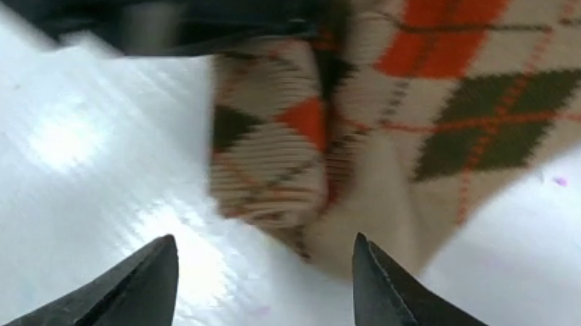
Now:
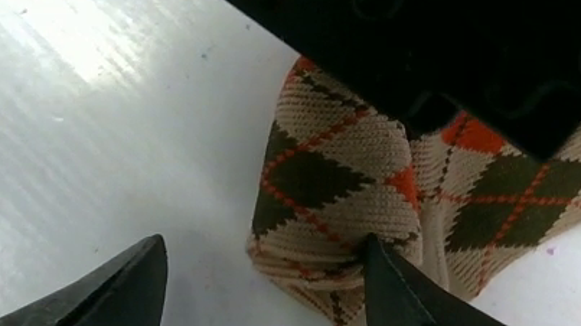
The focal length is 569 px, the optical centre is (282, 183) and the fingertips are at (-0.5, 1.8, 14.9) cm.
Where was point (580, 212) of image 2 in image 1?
[580, 126]
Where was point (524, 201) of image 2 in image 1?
[499, 121]
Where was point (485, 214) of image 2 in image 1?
[454, 140]
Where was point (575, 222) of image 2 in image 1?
[577, 137]
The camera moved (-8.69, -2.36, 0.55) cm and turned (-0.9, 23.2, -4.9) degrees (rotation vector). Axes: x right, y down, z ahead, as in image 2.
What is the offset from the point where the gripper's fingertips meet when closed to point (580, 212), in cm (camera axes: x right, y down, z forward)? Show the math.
Match in image 1: (580, 126)
Lens distortion: small
Without the rotation = (580, 126) rotated by (0.9, -23.2, 4.9) degrees = (330, 137)
Shift in x = 330 - 580 = -250 px
Pixels from centre = 330 - 282 = 48 px
Depth = (focal length · move right - pixels from centre · move ahead) / shift = (569 · (-8.69) - 48 · 0.55) / (-250) = (-4944.61 - 26.4) / (-250) = -4971.01 / (-250) = 19.9 cm
Right of the camera = (x - centre x) · depth / focal length = (580 - 282) · 19.9 / 569 = 10.4 cm
Down from the camera = (y - centre y) · depth / focal length = (212 - 183) · 19.9 / 569 = 1.0 cm
Offset = (right, down, depth) - fingertips = (10.4, 1.0, 19.9) - (-0.5, 1.8, 14.9) = (10.9, -0.8, 5.0) cm
Is that point where the fingertips would close? no
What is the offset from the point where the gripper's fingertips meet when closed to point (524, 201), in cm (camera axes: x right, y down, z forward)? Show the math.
Match in image 1: (499, 121)
Lens distortion: small
Without the rotation = (499, 121) rotated by (0.9, -23.2, 4.9) degrees = (264, 124)
Shift in x = 264 - 524 = -260 px
Pixels from centre = 264 - 282 = -18 px
Depth = (focal length · move right - pixels from centre · move ahead) / shift = (569 · (-8.69) - (-18) · 0.55) / (-260) = (-4944.61 - (-9.9)) / (-260) = -4934.71 / (-260) = 19.0 cm
Right of the camera = (x - centre x) · depth / focal length = (524 - 282) · 19.0 / 569 = 8.1 cm
Down from the camera = (y - centre y) · depth / focal length = (201 - 183) · 19.0 / 569 = 0.6 cm
Offset = (right, down, depth) - fingertips = (8.1, 0.6, 19.0) - (-0.5, 1.8, 14.9) = (8.6, -1.2, 4.1) cm
Is that point where the fingertips would close? no
